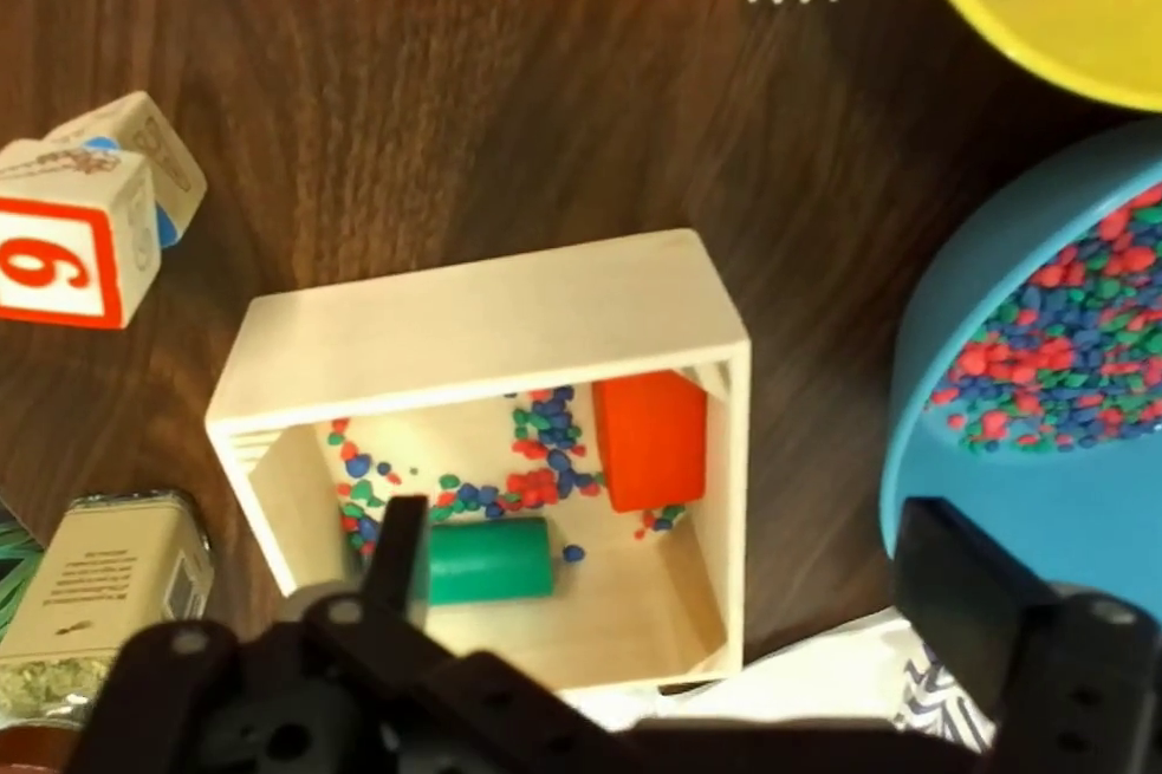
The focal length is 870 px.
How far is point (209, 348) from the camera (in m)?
0.267
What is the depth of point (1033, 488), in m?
0.299
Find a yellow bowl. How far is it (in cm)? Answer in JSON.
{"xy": [1148, 54], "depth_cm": 16.9}
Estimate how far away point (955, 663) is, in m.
0.140
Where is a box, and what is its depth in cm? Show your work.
Pixel: (387, 370)
Edges: (251, 525), (746, 444)
Size in pixels = √((746 - 251)² + (525 - 444)²) = 502 px
Physical size ≈ 12.9 cm
Depth = focal length · physical size / size in pixels = 870 · 12.9 / 502 = 22.4 cm
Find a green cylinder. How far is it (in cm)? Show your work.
Pixel: (486, 557)
Edges: (485, 521), (491, 599)
Size in pixels = √((491 - 485)² + (599 - 521)²) = 78 px
Physical size ≈ 2.7 cm
Depth = focal length · physical size / size in pixels = 870 · 2.7 / 78 = 30.1 cm
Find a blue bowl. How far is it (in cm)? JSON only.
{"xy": [1117, 515], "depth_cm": 29.1}
